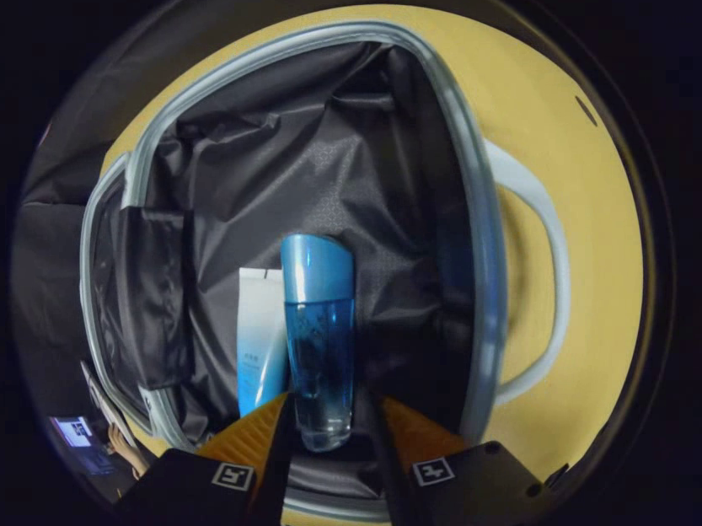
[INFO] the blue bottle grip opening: 1.3 in
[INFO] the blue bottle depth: 5.2 in
